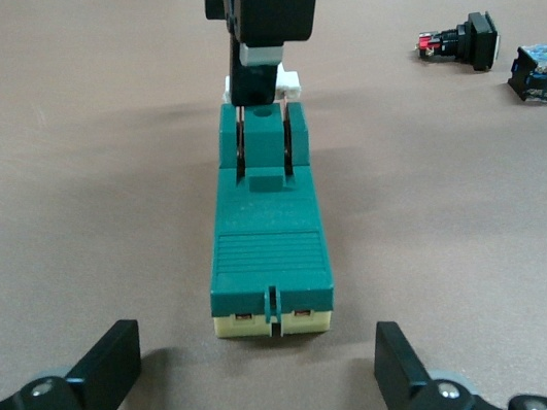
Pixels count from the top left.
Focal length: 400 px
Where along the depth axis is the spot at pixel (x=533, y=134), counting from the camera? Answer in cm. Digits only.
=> 25.7
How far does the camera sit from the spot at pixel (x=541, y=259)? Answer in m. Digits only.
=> 0.181
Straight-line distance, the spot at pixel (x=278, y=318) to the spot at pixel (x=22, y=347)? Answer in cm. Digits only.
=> 10.2
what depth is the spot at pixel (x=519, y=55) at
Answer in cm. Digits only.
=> 29.2
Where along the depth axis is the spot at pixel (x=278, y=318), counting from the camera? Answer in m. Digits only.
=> 0.142
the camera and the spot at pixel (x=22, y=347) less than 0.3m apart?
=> Yes.
